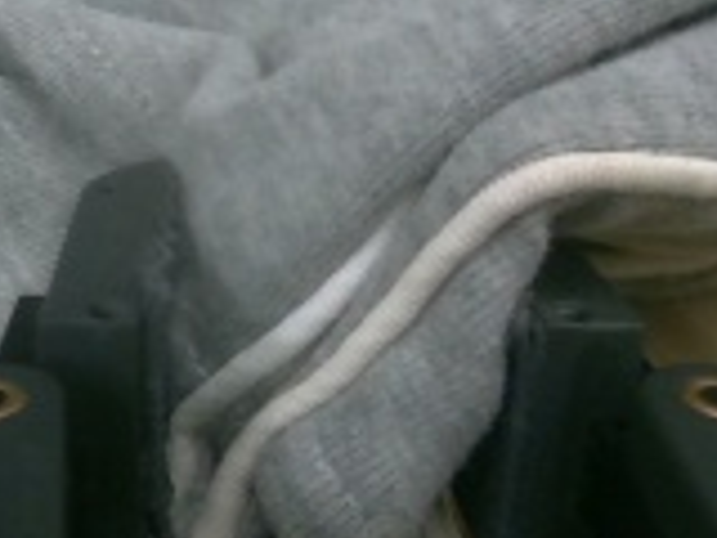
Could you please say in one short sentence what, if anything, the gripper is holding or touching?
The gripper is touching soft grey fabric that lies bunched between its jaws.
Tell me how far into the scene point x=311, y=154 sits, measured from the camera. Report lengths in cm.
9 centimeters.
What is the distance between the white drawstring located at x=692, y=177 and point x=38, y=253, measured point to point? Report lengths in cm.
7 centimeters.
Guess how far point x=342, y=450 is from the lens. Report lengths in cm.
8 centimeters.
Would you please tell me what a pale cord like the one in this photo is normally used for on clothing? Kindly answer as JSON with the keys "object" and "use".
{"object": "pale cord", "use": "tightening or tying part of a garment, such as a hood or waist"}
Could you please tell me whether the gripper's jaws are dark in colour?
Yes, the gripper's jaws are dark in colour.
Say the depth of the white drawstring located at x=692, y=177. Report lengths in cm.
8 centimeters.
